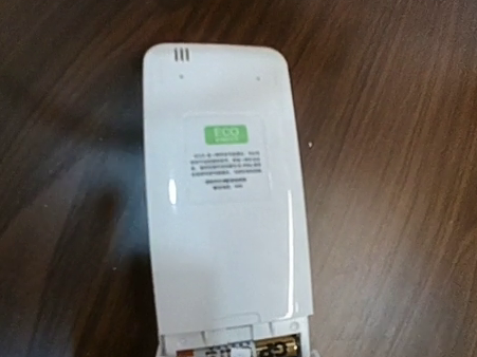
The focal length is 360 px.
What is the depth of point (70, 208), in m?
0.120
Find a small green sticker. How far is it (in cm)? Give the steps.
Location: (218, 135)
Opposite edges: (205, 135), (248, 134)
Span in pixels = sqrt((248 - 205)^2 + (135 - 134)^2) = 43 px
Real span: about 1.4 cm
Distance = focal length * real span / span in pixels = 360 * 1.4 / 43 = 11.7 cm
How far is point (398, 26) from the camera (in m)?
0.163
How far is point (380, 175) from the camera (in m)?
0.151
